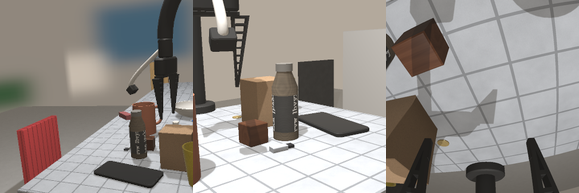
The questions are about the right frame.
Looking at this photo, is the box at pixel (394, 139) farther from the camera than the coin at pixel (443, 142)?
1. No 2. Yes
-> 1
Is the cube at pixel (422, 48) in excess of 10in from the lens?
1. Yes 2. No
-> 2
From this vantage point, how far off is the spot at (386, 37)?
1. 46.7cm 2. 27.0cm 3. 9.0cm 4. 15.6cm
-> 4
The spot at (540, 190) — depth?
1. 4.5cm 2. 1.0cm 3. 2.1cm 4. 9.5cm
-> 4
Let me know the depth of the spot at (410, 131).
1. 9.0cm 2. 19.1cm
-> 2
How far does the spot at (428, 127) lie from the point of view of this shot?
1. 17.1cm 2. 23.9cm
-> 2
